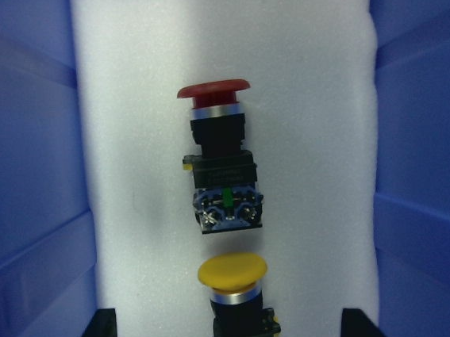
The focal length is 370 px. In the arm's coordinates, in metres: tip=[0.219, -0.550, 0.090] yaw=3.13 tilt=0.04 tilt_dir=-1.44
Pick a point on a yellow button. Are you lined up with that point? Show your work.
Yellow button: pixel (228, 273)
Where the gripper would land: (228, 287)
Gap right in the image ≈ 0.001 m
Gap up in the image ≈ 0.007 m
Image right, in the arm's axes = (cos(yaw), sin(yaw)) = (cos(3.13), sin(3.13)) = (-1.000, 0.012)
Image up, in the arm's axes = (-sin(yaw), cos(yaw)) = (-0.012, -1.000)
Move = gap right × image right + gap up × image up = 0.001 × (-1.000, 0.012) + 0.007 × (-0.012, -1.000) = (-0.001, -0.007) m
New position = tip + move = (0.219, -0.550) + (-0.001, -0.007) = (0.218, -0.557) m
Distance to move = √((-0.001)² + (-0.007)²) = 0.007 m
Lined up (within 0.02 m)? 0.007 < 0.02, so yes
